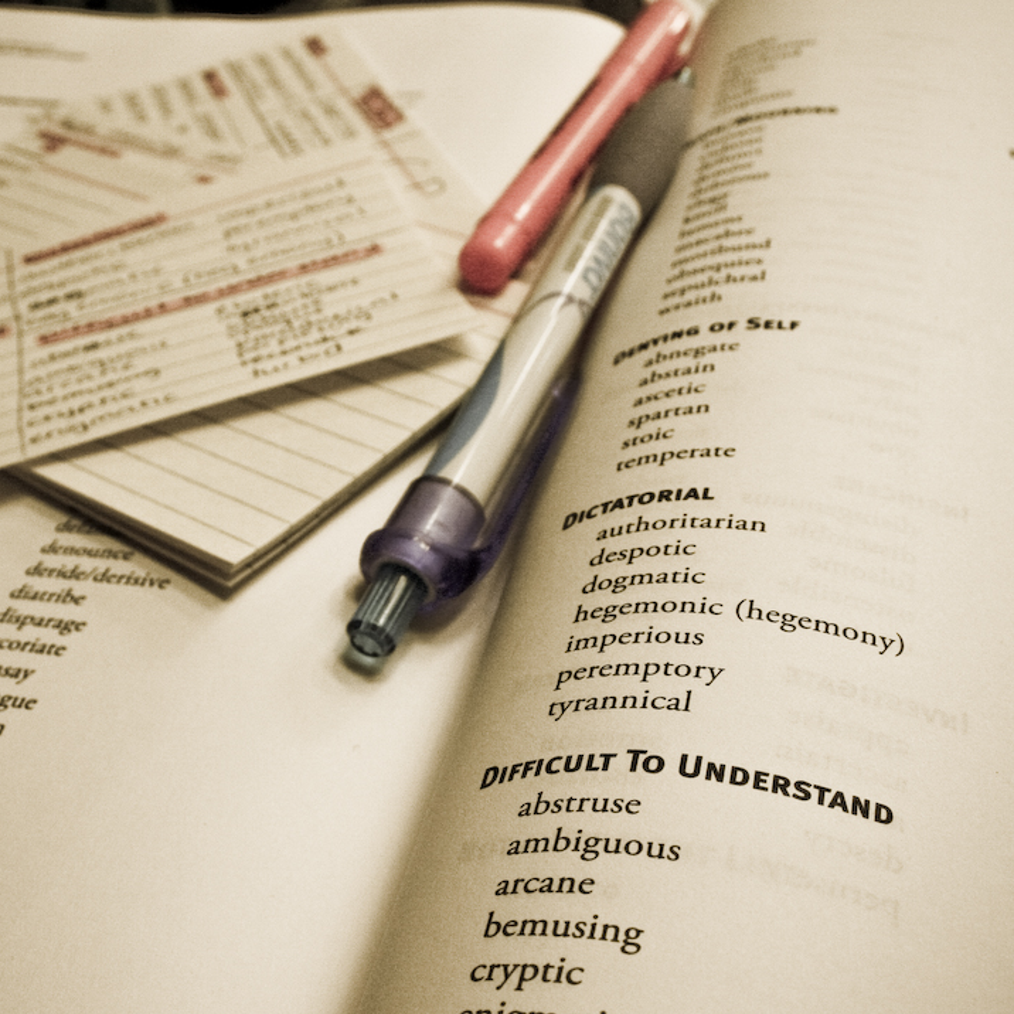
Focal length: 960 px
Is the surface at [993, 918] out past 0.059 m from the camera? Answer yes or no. yes
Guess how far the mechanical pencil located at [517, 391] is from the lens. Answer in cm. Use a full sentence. Measured from the camera, the mechanical pencil located at [517, 391] is 13.9 cm away.
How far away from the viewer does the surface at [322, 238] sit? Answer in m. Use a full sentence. From where the picture was taken, the surface at [322, 238] is about 0.157 m away.
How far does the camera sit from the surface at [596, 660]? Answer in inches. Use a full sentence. The surface at [596, 660] sits 4.4 in from the camera.
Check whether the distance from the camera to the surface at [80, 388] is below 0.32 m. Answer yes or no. yes
